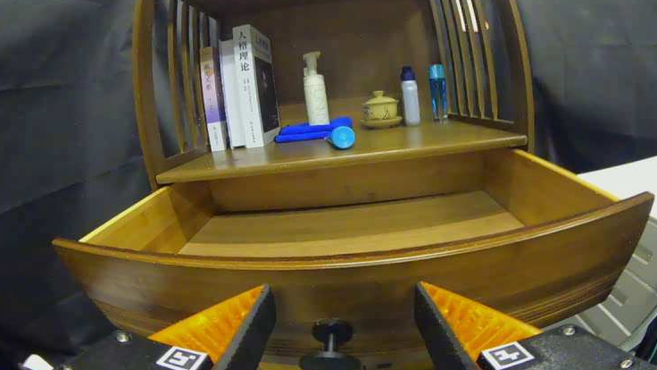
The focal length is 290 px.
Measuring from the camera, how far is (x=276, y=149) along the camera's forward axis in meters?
0.462

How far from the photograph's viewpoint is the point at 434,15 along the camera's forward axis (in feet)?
1.813

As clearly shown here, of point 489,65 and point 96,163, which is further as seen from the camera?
point 96,163

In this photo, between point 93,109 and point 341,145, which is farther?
point 93,109

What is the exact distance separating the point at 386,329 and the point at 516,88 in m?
0.383

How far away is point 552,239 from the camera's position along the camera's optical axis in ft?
0.443

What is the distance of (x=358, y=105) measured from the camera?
0.663m

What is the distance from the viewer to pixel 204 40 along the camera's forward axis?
0.507 meters

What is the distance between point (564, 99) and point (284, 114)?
3.529 feet

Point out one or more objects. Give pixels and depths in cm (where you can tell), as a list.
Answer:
- dark round knob (332, 344)
- small lidded pot (380, 109): 54.5 cm
- countertop (386, 147): 37.8 cm
- white pump bottle (314, 91): 55.1 cm

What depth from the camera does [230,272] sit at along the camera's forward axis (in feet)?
0.511

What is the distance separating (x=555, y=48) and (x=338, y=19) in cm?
93.7

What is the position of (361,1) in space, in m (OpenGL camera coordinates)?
(0.075, 0.505, -0.571)

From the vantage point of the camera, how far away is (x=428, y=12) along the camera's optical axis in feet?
1.879

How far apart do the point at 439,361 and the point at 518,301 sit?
0.323 feet

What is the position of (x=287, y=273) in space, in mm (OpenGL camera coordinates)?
(-22, -56, -152)

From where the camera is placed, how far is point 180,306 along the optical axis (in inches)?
6.82

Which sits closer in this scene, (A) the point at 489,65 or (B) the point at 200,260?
(B) the point at 200,260
